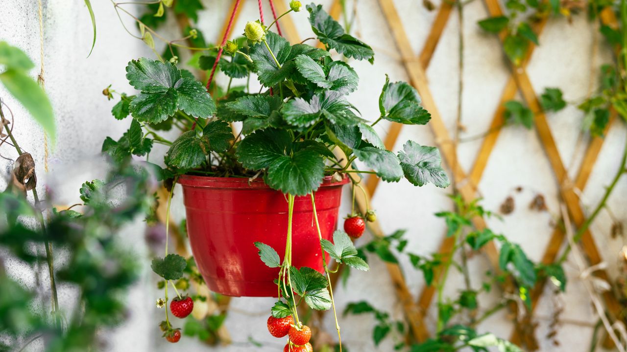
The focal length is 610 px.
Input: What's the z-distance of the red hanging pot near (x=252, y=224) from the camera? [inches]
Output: 29.8 in.
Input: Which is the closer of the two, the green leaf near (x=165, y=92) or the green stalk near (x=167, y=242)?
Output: The green leaf.
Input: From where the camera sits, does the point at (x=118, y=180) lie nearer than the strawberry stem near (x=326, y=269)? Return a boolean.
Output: True
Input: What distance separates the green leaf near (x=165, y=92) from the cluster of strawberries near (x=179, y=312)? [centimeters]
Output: 29.1 cm.
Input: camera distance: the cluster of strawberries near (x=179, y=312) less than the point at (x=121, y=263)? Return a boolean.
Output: False
